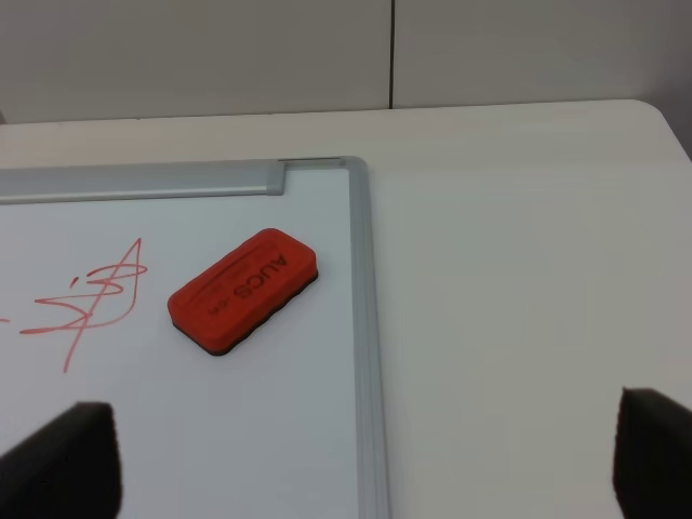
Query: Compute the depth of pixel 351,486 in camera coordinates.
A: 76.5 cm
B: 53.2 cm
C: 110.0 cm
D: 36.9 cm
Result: D
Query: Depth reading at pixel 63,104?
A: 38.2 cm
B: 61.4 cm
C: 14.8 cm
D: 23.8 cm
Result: B
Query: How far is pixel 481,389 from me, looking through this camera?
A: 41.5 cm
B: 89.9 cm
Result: A
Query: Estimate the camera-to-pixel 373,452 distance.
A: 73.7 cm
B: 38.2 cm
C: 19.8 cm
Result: B
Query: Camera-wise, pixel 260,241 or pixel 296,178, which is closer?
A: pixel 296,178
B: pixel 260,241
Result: B
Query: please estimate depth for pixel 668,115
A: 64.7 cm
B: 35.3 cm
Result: A
